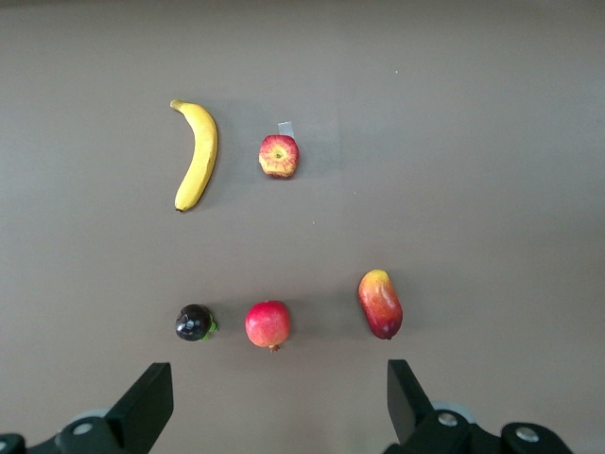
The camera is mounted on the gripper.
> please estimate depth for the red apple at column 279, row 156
58.9 centimetres
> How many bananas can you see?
Just one banana.
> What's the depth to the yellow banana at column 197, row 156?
61.8 centimetres
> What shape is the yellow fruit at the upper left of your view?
It is long and curved, like a crescent.
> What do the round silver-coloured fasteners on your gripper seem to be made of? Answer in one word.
Metal
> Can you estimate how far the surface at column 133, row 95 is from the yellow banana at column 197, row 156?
16.4 centimetres
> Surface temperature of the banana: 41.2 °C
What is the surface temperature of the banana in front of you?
41.2 °C
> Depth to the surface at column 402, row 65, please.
62.5 centimetres
